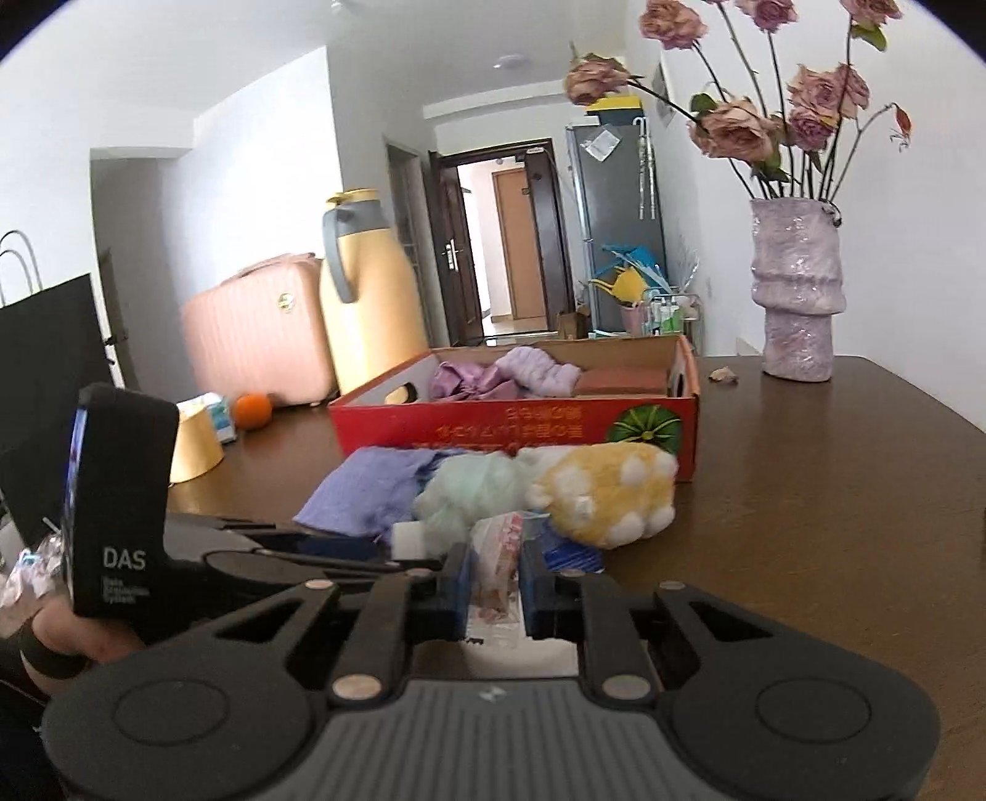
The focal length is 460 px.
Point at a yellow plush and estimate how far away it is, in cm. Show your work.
Position in the image: (611, 493)
Edges: (597, 444), (605, 548)
Size in pixels = sqrt((605 - 597)^2 + (548 - 444)^2) = 104 px
True size: about 5.4 cm
Distance from the camera = focal length * true size / size in pixels = 460 * 5.4 / 104 = 23.9 cm
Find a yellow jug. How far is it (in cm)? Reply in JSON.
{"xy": [371, 301], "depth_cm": 55.4}
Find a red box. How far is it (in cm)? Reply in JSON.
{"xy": [388, 413], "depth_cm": 38.5}
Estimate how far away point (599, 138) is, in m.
2.431
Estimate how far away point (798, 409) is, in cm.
42.3
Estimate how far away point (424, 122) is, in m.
3.700
